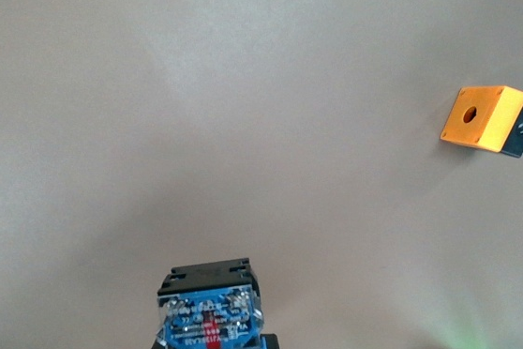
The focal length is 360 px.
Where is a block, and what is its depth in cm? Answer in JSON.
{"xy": [491, 118], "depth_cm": 42.9}
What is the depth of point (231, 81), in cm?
45.2
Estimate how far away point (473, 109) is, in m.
0.47
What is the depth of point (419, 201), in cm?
53.8
